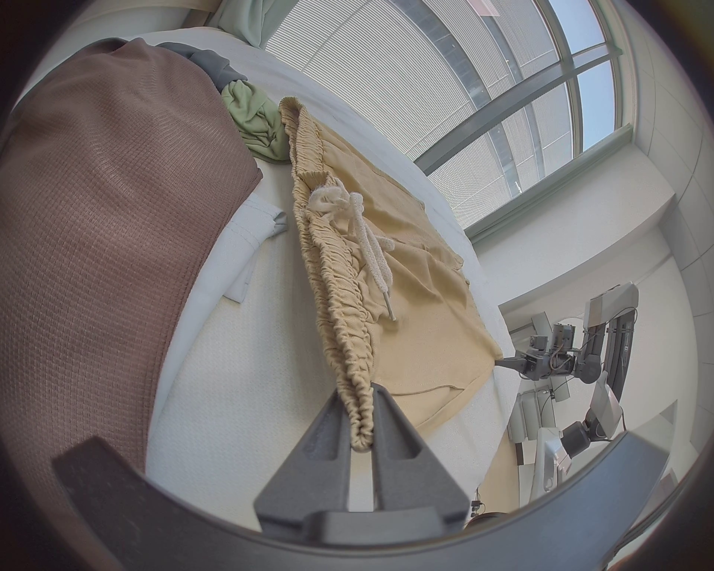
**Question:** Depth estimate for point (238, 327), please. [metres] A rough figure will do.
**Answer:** 0.10

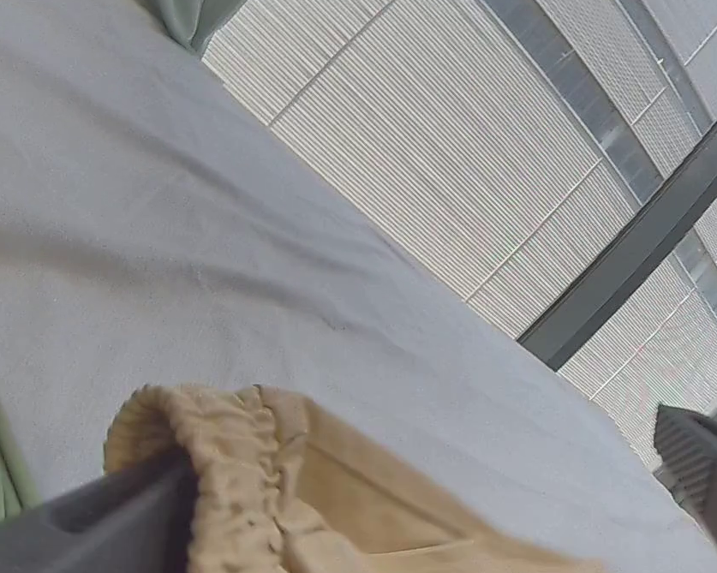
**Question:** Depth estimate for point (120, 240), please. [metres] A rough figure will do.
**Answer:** 0.26

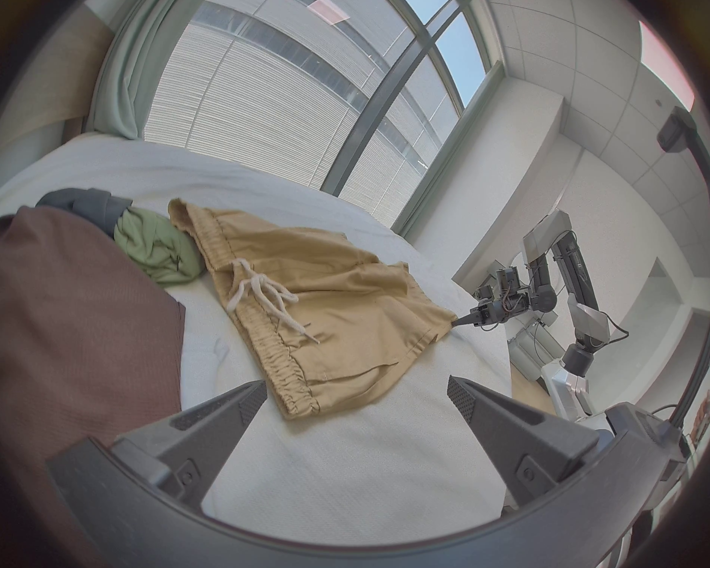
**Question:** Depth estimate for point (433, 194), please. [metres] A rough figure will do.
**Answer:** 1.99

